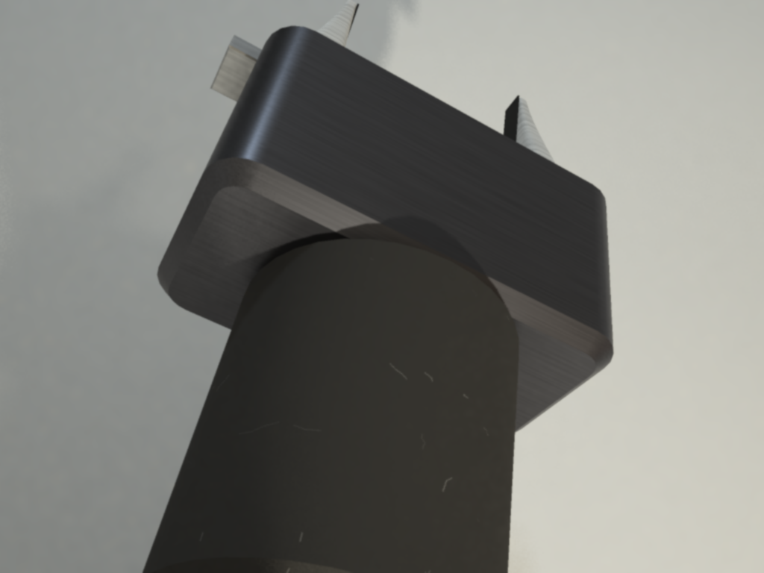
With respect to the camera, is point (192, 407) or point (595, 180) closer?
point (192, 407)

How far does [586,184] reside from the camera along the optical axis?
0.721 feet

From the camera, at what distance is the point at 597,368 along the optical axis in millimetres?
190

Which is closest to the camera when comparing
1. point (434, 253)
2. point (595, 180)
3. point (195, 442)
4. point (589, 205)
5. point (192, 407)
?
point (195, 442)

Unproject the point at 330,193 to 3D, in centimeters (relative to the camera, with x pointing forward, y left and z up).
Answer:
(16.9, 1.1, 1.9)

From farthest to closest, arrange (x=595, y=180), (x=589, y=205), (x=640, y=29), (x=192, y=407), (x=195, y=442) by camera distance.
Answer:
1. (x=640, y=29)
2. (x=595, y=180)
3. (x=192, y=407)
4. (x=589, y=205)
5. (x=195, y=442)

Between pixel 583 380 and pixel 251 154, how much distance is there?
0.310 feet

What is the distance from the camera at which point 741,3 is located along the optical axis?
0.548 meters

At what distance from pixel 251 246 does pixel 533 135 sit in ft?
0.379

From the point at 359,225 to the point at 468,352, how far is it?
0.120ft

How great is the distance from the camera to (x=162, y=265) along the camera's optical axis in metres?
0.192

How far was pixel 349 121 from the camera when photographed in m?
0.186

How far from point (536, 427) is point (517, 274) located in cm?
17.0

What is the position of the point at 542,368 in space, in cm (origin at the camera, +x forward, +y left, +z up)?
(19.2, -3.8, -1.9)

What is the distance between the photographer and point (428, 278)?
161 mm

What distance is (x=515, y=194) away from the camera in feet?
0.660

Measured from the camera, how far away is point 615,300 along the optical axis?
0.382 meters

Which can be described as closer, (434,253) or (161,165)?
(434,253)

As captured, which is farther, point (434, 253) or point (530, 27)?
point (530, 27)

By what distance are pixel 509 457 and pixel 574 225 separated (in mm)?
73

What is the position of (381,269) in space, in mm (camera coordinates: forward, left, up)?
(160, 0, 3)

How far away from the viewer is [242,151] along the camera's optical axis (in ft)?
0.545
